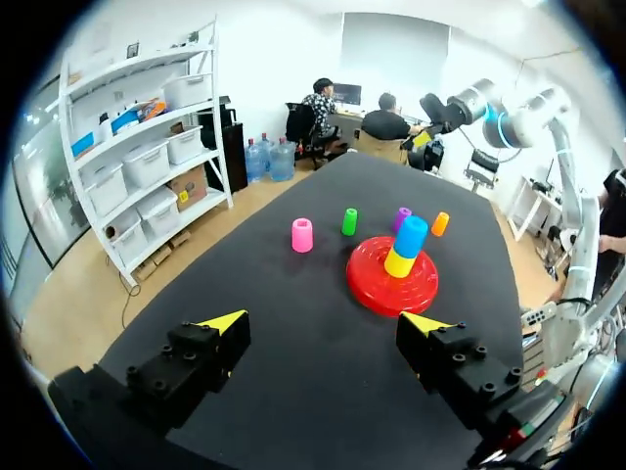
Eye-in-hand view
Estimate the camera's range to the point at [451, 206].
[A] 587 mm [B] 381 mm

A

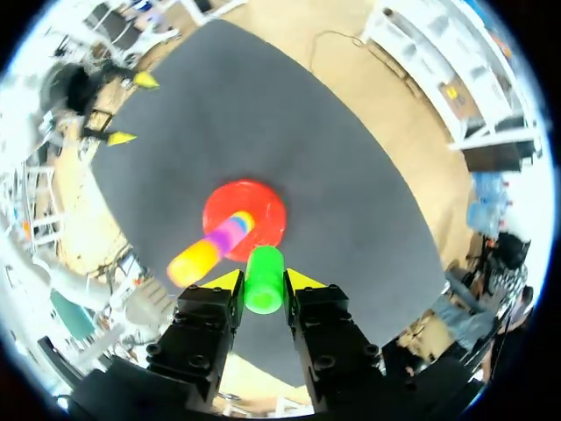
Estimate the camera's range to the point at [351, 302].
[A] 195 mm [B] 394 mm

B

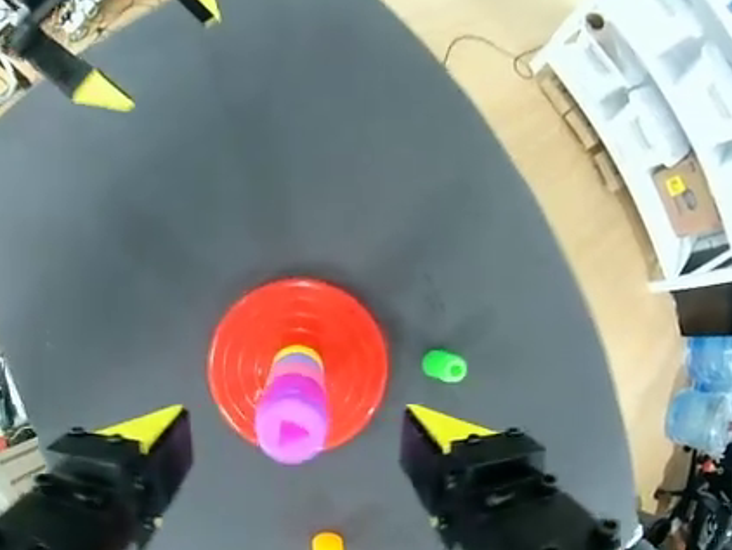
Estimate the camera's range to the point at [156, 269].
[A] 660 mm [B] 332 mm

B

